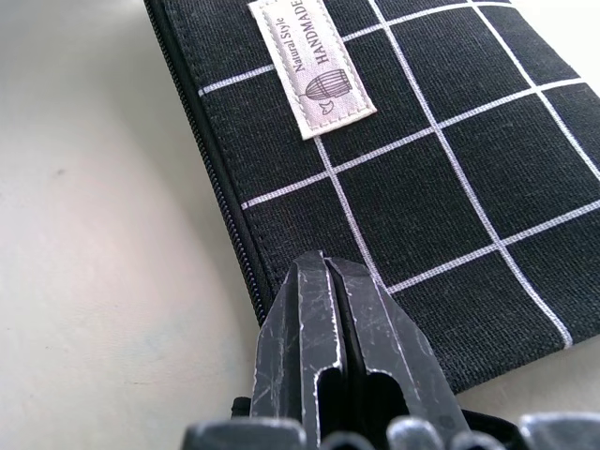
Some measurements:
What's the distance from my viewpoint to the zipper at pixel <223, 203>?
11.6 centimetres

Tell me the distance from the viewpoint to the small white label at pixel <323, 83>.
12.2 centimetres

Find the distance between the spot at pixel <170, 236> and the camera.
13.2 centimetres

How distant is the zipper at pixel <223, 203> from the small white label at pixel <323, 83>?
5.2 centimetres

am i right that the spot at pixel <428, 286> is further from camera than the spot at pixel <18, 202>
No

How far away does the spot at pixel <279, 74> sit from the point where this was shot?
12.3 centimetres

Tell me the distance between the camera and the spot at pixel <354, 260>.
10.8 centimetres

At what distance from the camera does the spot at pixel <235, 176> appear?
11.6 centimetres

